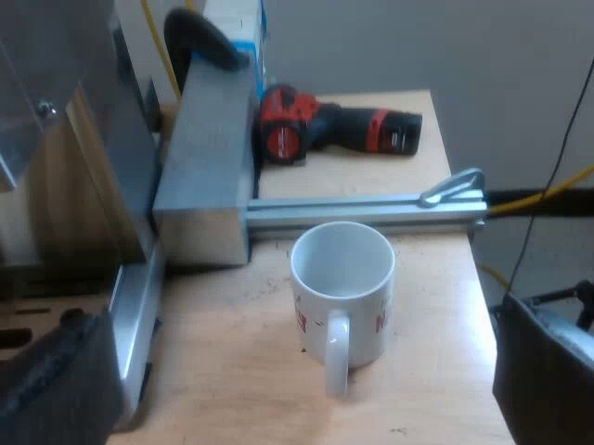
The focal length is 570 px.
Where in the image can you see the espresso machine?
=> I don't see any espresso machine in this image.
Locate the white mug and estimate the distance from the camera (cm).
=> (342, 288), 49.9 cm
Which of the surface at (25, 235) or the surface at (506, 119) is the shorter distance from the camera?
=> The surface at (25, 235)
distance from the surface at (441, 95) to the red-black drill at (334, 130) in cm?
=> About 73.7 cm
